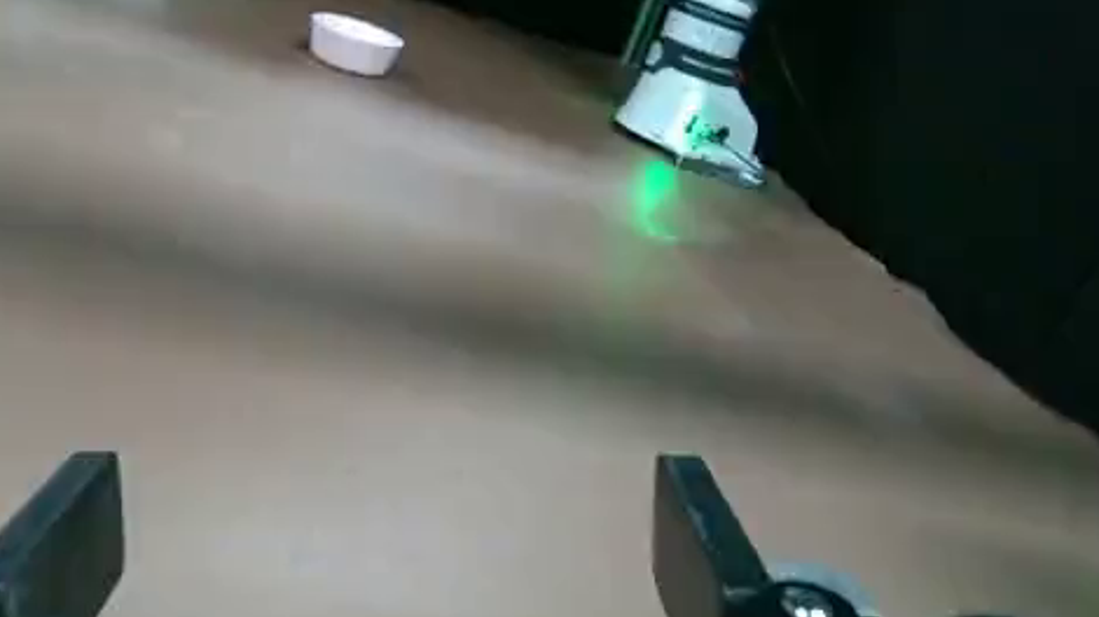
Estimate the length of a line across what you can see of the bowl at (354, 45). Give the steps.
Physical size ≈ 11.1 cm
Opposite edges: (311, 31), (395, 59)
Size in pixels = √((395 − 311)² + (59 − 31)²) = 89 px
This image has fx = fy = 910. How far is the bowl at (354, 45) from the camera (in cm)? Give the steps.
Depth = focal length × physical size ÷ size in pixels = 910 × 11.1 ÷ 89 = 113.5 cm
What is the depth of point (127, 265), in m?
0.537
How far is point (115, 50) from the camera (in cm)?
90.3
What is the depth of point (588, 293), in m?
0.719
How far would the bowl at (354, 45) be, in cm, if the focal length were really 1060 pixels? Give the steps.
Depth = focal length × physical size ÷ size in pixels = 1060 × 11.1 ÷ 89 = 132.2 cm
